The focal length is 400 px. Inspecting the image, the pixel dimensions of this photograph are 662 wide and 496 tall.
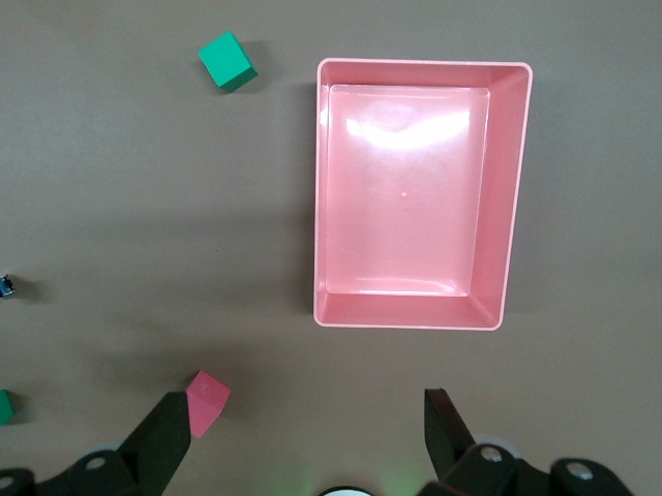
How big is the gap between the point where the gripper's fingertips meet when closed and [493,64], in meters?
0.422

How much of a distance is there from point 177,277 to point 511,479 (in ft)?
1.910

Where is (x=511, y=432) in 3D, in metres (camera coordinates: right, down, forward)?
(0.295, 0.303, 0.657)

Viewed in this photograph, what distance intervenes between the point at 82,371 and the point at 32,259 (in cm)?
19.4

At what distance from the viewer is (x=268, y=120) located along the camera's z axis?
0.552 metres

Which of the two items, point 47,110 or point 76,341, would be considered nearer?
point 47,110

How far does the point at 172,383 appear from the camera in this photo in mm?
647

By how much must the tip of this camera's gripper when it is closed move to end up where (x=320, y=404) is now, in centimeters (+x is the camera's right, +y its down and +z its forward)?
(-1.1, 19.3, 48.8)

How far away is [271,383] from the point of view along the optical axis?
64.5cm

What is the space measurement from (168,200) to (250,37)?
0.253m

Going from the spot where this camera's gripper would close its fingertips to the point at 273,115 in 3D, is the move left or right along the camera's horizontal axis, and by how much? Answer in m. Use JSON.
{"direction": "left", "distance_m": 0.071}

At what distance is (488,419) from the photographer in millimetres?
652

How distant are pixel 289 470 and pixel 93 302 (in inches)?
16.75

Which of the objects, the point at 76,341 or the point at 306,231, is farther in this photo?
the point at 76,341

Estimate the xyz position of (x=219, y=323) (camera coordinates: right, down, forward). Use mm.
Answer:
(-176, 116, 622)

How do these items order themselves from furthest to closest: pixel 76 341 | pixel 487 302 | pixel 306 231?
pixel 76 341, pixel 306 231, pixel 487 302

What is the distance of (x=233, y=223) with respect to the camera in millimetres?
586

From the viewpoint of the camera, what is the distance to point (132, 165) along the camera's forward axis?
56.9cm

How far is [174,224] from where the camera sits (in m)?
0.588

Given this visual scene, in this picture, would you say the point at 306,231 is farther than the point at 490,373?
No

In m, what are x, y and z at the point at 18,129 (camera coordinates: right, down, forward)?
(-0.445, -0.170, 0.559)

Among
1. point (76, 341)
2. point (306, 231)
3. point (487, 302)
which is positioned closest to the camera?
point (487, 302)

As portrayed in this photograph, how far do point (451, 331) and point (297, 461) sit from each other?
0.344 meters

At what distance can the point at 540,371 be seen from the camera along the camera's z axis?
2.069 feet

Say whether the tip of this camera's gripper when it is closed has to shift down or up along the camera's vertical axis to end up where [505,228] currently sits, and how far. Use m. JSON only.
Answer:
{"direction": "up", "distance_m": 0.086}

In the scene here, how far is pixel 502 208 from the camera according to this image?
0.502 m

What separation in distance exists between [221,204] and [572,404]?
0.638 meters
